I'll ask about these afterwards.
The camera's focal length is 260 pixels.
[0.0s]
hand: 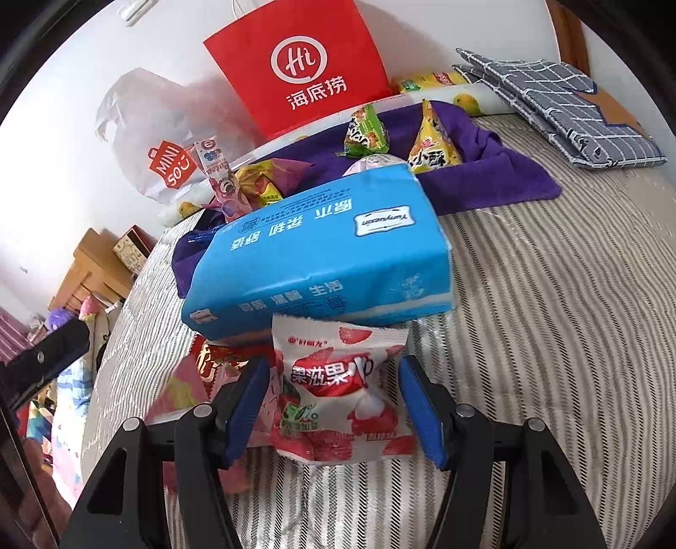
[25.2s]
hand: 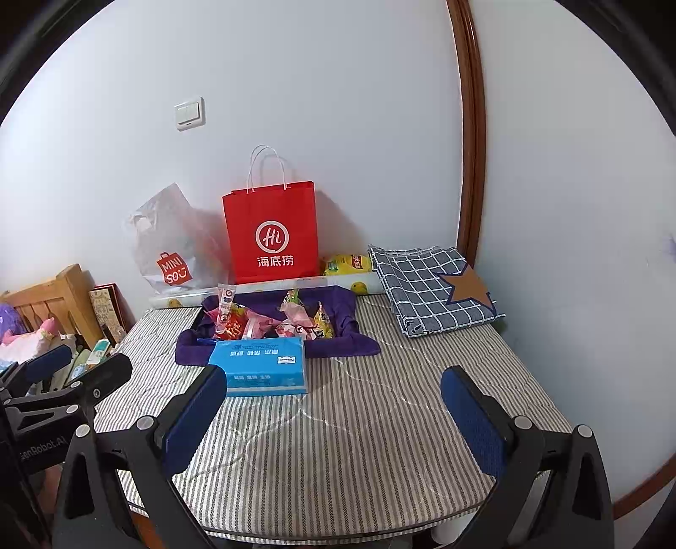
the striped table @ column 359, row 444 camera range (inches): 12.0
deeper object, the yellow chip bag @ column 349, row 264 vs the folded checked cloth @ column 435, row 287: yellow chip bag
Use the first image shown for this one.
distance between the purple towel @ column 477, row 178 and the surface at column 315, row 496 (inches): 8.9
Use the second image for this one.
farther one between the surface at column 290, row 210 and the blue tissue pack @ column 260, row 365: surface at column 290, row 210
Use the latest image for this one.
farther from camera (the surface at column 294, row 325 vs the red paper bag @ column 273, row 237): red paper bag @ column 273, row 237
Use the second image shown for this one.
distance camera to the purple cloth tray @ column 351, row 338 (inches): 17.9
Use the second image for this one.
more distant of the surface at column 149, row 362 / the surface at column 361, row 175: surface at column 361, row 175
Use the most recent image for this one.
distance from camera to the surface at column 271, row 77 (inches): 19.4
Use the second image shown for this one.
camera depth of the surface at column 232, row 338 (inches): 17.8
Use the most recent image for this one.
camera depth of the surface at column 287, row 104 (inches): 21.3
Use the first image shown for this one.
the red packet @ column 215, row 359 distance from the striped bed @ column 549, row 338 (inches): 7.7
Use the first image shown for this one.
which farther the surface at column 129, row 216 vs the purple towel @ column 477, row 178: surface at column 129, row 216
